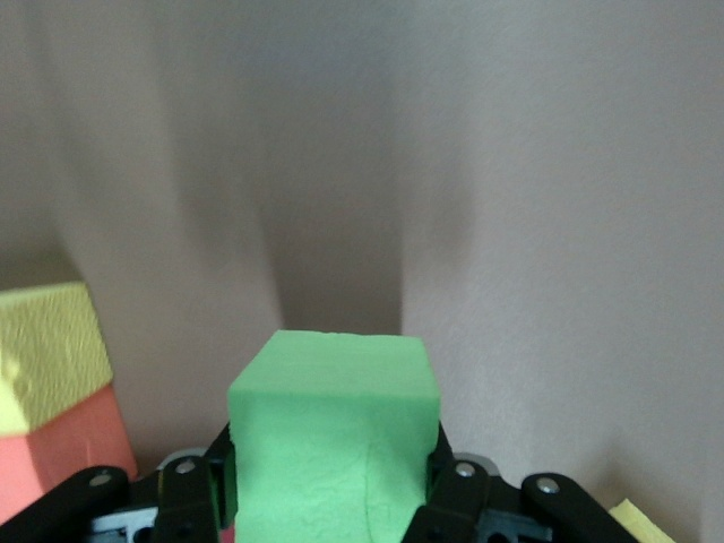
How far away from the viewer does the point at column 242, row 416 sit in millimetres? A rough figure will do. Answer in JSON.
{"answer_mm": 121}

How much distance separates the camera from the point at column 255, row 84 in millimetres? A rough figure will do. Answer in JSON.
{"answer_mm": 212}

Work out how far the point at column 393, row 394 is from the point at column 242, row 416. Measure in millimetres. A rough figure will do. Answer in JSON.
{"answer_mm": 42}

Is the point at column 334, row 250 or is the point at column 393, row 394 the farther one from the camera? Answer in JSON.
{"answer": "point at column 334, row 250"}

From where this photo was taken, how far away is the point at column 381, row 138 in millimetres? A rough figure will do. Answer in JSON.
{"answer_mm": 211}

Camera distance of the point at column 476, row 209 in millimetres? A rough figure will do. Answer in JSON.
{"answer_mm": 213}

